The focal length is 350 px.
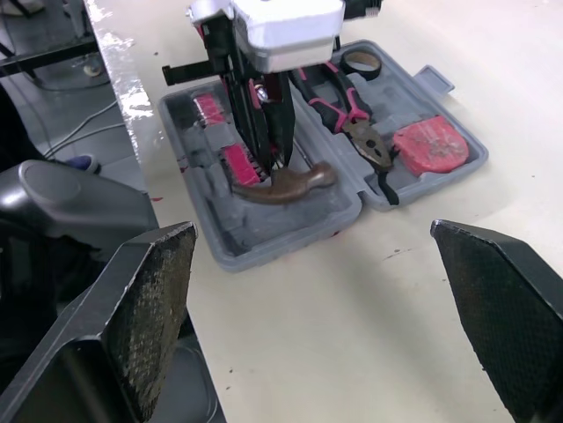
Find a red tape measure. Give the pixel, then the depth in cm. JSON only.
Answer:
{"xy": [428, 144], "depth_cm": 29.4}

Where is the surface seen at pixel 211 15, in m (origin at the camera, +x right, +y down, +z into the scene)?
(-0.039, -0.107, 0.188)

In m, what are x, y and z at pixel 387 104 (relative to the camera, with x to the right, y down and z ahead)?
(0.102, -0.104, 0.335)

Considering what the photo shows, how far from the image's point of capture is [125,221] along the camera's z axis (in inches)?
17.03

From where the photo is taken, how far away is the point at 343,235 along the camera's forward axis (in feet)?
0.879

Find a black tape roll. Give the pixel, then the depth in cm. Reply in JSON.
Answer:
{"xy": [361, 63], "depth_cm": 35.7}

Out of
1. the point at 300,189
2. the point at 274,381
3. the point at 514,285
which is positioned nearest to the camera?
the point at 514,285

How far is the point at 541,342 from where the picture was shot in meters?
0.060

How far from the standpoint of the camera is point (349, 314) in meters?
0.238

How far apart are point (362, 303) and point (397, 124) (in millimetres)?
167

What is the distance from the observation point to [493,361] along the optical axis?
74 millimetres

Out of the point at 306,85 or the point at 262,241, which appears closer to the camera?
the point at 262,241

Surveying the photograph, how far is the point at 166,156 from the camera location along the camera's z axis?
316 millimetres

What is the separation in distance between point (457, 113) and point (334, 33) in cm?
24.5

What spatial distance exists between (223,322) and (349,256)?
4.02 inches

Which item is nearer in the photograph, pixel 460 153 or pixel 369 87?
pixel 460 153

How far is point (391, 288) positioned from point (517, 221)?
122 mm

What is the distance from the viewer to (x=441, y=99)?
352mm

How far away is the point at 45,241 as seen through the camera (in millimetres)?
363
